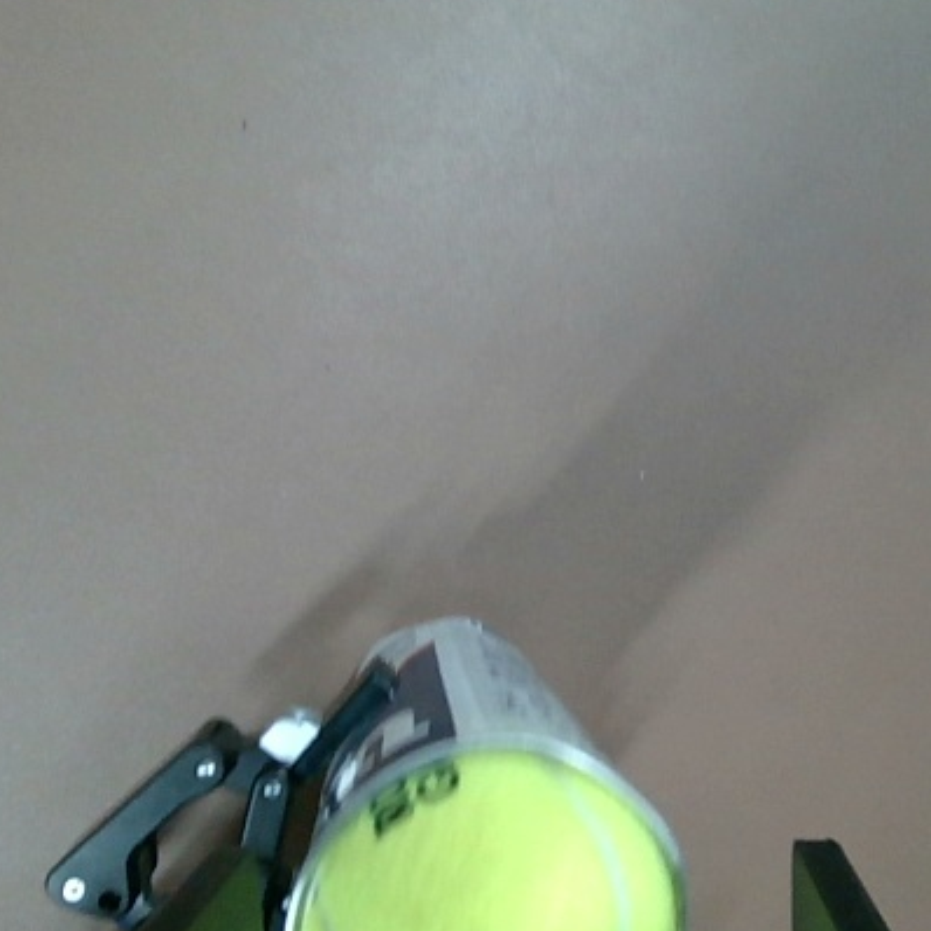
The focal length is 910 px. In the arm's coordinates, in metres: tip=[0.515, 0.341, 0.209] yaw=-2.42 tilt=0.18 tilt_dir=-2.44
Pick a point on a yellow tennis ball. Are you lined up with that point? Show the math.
Yellow tennis ball: at (471, 925)
Where the gripper would land: (519, 828)
Error right in the picture: about -0.010 m
Error up in the picture: about -0.018 m
Picture right, in the arm's axes = (cos(yaw), sin(yaw)) = (cos(-2.42), sin(-2.42)) = (-0.751, -0.661)
Picture up, in the arm's axes = (-sin(yaw), cos(yaw)) = (0.661, -0.751)
Move = error right * picture right + error up * picture up = -0.010 * (-0.751, -0.661) + (-0.018) * (0.661, -0.751) = (-0.004, 0.020) m
Goal = tip + move = (0.515, 0.341) + (-0.004, 0.020) = (0.511, 0.361) m
Distance to move = sqrt((-0.004)^2 + 0.020^2) = 0.02040 m
Lined up (within 0.02 m)? 0.02040 >= 0.02, so no
